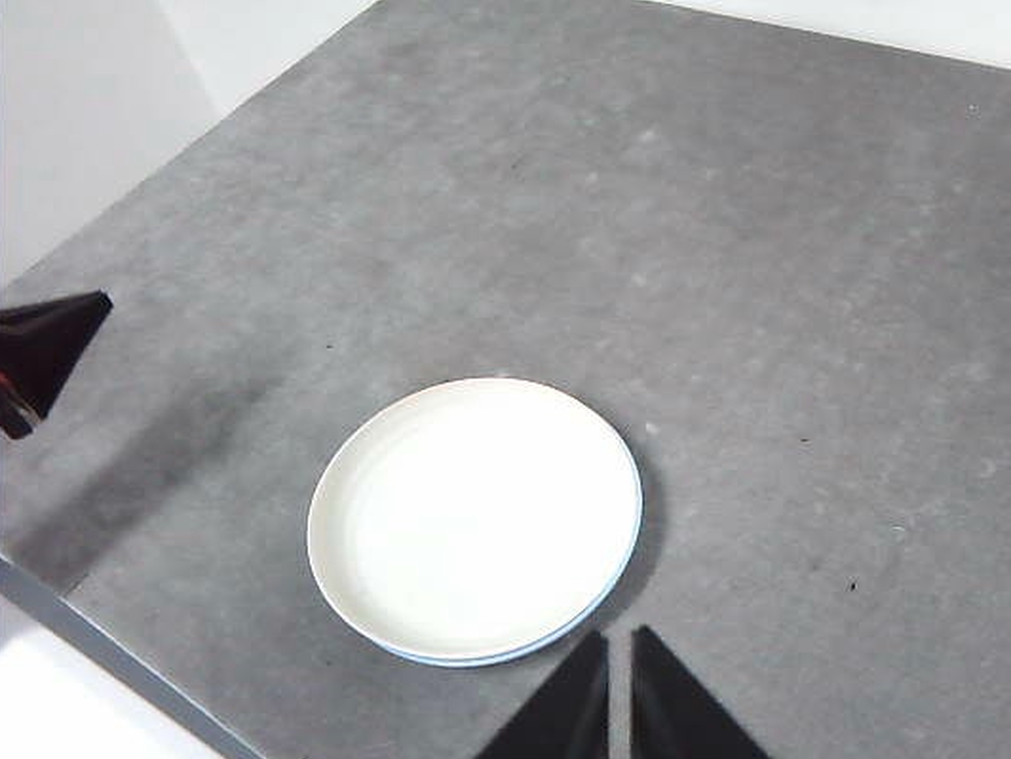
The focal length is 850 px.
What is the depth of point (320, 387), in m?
0.64
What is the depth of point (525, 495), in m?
0.55
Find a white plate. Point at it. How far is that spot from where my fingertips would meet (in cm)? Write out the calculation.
Where the fingertips would meet: at (622, 658), depth ~ 12.3 cm
White plate: at (476, 512), depth ~ 54.3 cm
Ahead = object depth - fingertip depth = 54.3 - 12.3 = 42.0 cm
Right of the fingertips ~ -9.0 cm
Down from the fingertips ~ 0.9 cm
Total distance = sqrt(ahead**2 + right**2 + down**2) = sqrt(42.0**2 + (-9.0)**2 + 0.9**2) = 43.0 cm
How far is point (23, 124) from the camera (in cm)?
123.4
